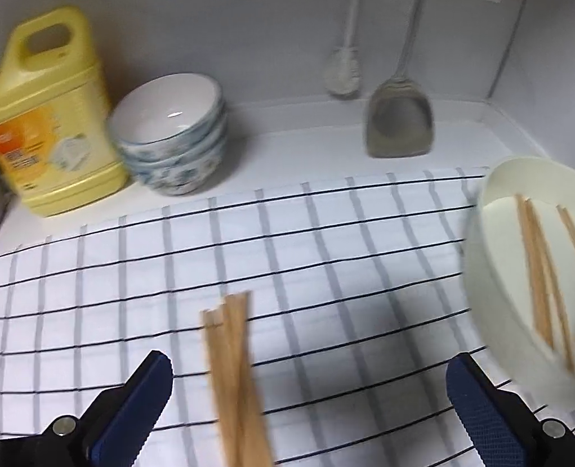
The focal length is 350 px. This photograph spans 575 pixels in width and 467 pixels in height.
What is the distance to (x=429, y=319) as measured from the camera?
11.05 inches

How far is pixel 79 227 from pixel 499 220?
453 mm

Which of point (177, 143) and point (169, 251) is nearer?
point (177, 143)

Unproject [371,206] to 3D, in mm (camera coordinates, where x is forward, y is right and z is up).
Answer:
(352, 87, 28)

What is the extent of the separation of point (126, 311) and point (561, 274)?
43.9 centimetres

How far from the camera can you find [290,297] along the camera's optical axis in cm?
29.3

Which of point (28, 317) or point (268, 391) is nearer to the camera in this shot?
point (268, 391)

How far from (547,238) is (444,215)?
5.20 inches

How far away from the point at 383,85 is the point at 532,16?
296 mm

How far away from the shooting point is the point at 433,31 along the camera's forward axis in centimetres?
38.1

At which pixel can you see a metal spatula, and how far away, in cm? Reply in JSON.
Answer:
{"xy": [397, 119], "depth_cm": 37.4}

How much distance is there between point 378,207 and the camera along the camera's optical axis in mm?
352

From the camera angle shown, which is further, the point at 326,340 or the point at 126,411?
the point at 326,340

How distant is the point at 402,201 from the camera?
0.36m

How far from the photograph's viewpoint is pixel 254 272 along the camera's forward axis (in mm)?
308

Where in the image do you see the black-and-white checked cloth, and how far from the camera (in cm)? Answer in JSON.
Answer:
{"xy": [355, 242], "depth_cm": 33.1}

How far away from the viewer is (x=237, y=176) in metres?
0.39

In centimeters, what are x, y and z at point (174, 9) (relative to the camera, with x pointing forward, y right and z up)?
(29.6, -12.2, 23.8)

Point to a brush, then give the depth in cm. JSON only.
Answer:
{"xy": [344, 68], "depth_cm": 38.9}

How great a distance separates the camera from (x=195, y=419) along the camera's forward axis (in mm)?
224

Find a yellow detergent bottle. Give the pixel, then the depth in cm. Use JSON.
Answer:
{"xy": [40, 119], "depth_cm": 25.4}
